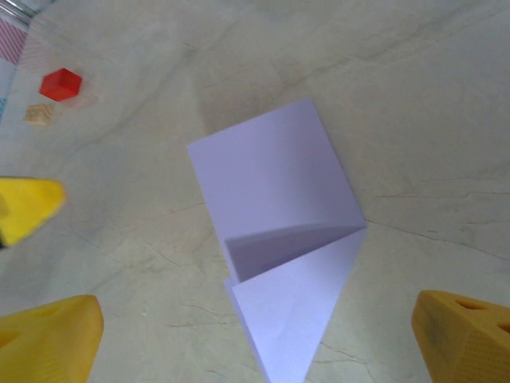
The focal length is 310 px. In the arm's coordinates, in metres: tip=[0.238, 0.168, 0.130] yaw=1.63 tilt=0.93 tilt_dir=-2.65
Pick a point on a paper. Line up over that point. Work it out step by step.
Paper: pixel (289, 223)
Where the gripper would land: (353, 309)
Offset right in the picture ~ -0.031 m
Offset up in the picture ~ 0.054 m
Picture right, in the arm's axes = (cos(yaw), sin(yaw)) = (cos(1.63), sin(1.63)) = (-0.059, 0.998)
Picture up, in the arm's axes = (-sin(yaw), cos(yaw)) = (-0.998, -0.059)
Move = offset right * picture right + offset up * picture up = -0.031 * (-0.059, 0.998) + 0.054 * (-0.998, -0.059) = (-0.052, -0.034) m
Goal = tip + move = (0.238, 0.168) + (-0.052, -0.034) = (0.186, 0.134) m
Length of the move = sqrt((-0.052)**2 + (-0.034)**2) = 0.062 m
Lined up to begin with (within 0.02 m)? 0.062 >= 0.02, so no
